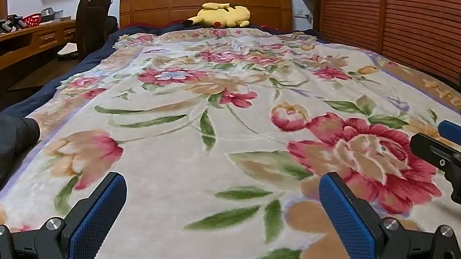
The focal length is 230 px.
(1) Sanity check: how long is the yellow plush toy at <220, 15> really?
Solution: around 0.38m
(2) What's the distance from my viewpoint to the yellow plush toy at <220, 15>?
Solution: around 1.57m
